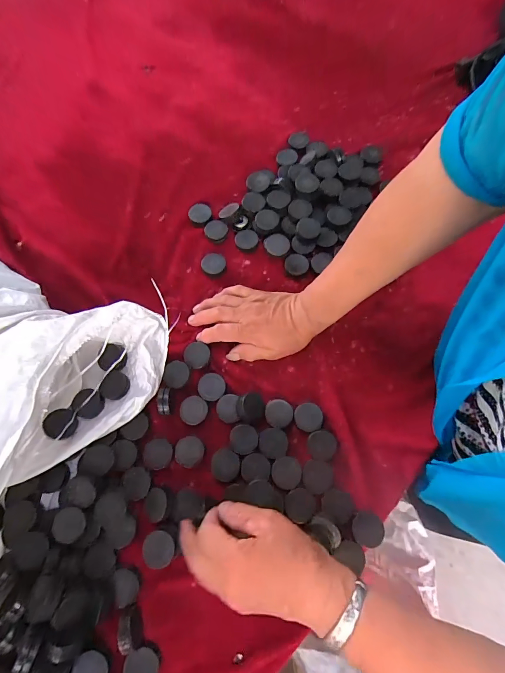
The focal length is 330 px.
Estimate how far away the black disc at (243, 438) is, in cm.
38.8
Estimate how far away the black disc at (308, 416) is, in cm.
40.3
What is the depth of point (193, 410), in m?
0.388
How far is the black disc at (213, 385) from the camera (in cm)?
40.1
